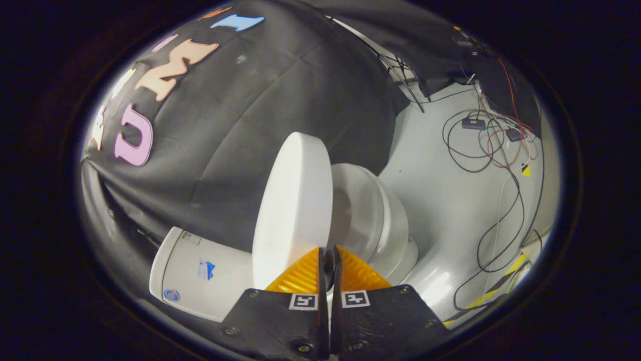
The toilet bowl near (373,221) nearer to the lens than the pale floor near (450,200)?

Yes

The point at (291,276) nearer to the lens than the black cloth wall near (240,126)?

Yes

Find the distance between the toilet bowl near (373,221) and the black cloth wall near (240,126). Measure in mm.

I'd say 588 millimetres.

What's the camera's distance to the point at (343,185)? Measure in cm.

Depth: 30.6 centimetres.

